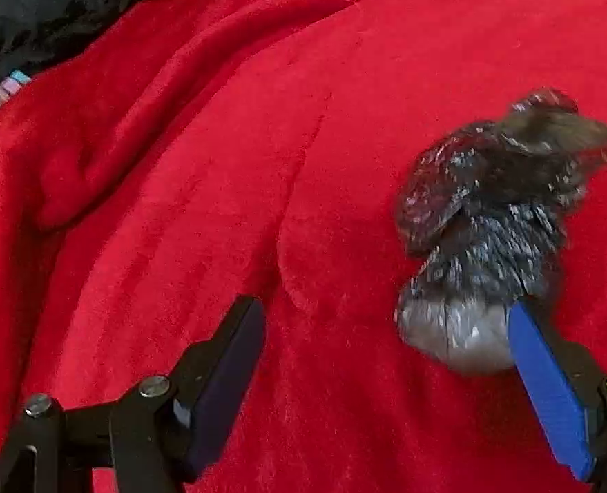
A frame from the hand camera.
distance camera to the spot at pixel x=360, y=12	337 mm
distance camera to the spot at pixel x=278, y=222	226 mm
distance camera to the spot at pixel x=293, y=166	246 mm
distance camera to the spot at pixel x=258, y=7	331 mm
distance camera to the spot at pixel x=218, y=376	88 mm
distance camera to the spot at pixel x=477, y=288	139 mm
